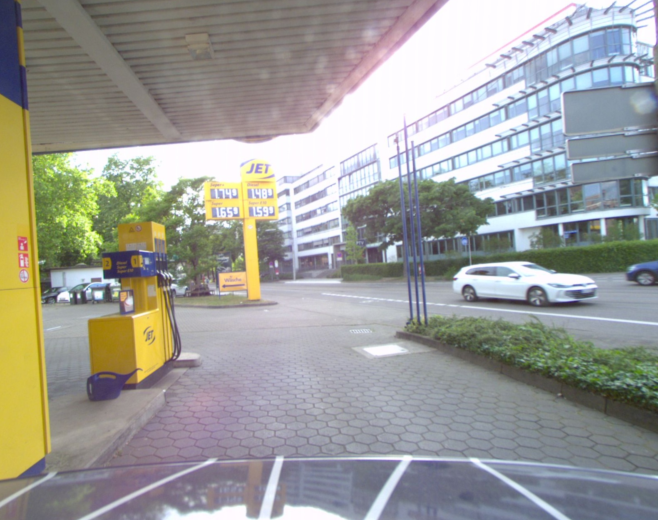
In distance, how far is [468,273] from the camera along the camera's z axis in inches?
647

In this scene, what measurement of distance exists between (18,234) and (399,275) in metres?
41.9

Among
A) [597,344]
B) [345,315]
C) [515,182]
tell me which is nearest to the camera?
[597,344]

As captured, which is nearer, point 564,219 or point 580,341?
point 580,341

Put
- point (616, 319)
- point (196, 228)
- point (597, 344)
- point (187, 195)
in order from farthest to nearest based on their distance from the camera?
1. point (187, 195)
2. point (196, 228)
3. point (616, 319)
4. point (597, 344)

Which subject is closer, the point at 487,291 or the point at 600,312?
the point at 600,312

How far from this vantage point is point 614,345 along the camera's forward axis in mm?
8076

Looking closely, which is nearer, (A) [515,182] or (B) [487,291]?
(B) [487,291]

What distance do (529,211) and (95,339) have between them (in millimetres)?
41083

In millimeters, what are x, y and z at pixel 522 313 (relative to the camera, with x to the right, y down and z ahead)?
(6066, 1739, 13127)

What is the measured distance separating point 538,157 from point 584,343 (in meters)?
34.3

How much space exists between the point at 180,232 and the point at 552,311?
2215 centimetres

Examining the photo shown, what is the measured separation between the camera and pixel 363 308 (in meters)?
17.1

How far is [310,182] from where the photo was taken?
77.0m

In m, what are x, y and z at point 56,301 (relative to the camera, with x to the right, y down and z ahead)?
(-21.62, 3.24, 27.24)

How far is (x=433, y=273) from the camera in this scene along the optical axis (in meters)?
38.7

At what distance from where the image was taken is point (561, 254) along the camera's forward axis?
28.3 metres

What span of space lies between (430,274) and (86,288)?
31.1 meters

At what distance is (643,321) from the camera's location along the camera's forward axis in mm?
10611

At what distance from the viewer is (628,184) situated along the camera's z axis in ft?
23.0

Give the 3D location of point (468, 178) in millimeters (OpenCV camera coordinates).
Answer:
(14864, -8909, 44573)

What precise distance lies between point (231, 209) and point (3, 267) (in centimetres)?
1832

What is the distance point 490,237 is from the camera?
4271 centimetres
